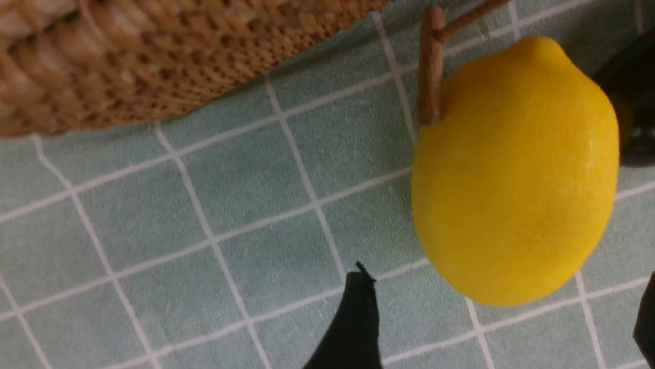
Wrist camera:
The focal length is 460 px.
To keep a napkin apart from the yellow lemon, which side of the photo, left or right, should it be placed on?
Left.

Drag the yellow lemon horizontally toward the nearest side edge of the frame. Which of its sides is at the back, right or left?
Left.

